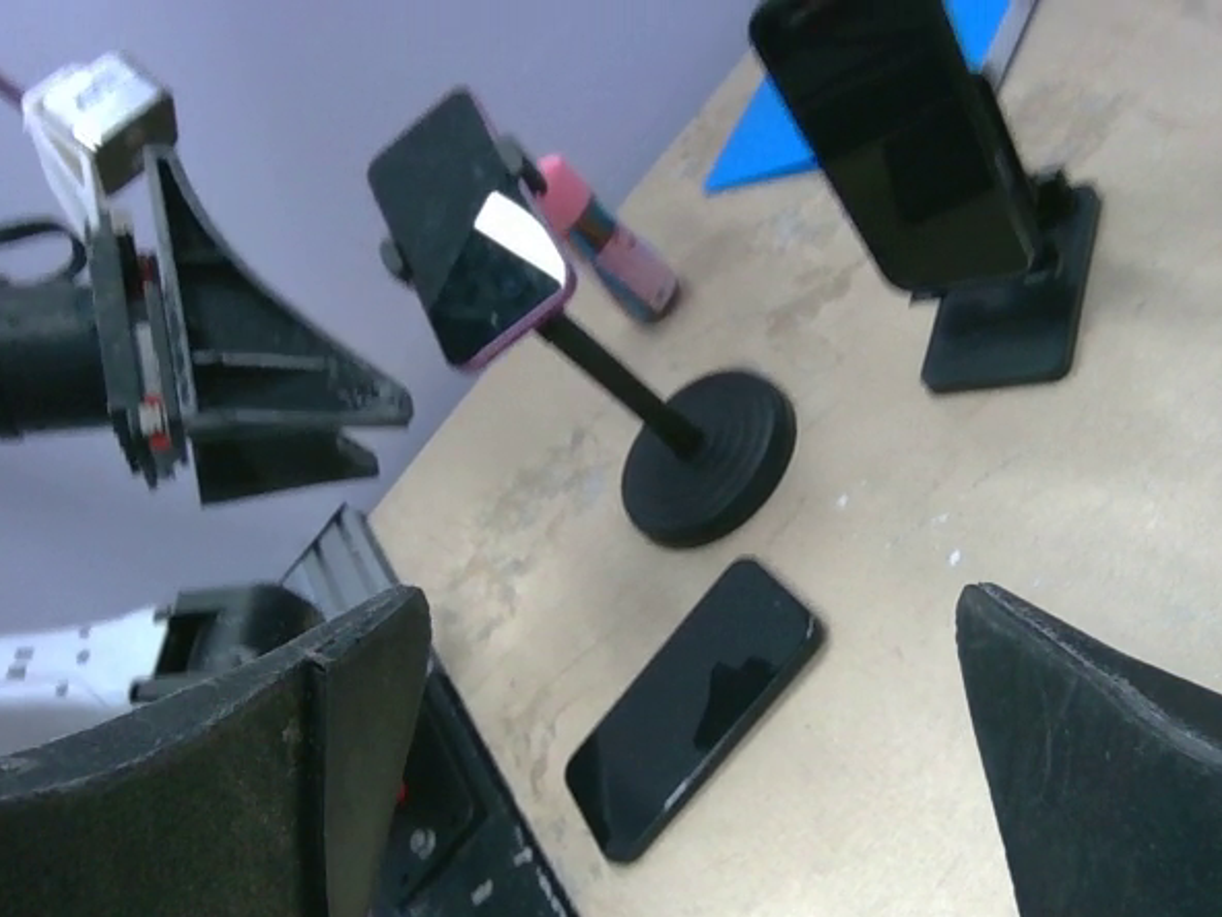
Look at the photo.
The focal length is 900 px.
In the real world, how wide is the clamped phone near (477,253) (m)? 0.073 metres.
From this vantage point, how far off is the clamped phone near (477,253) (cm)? 40.4 centimetres.
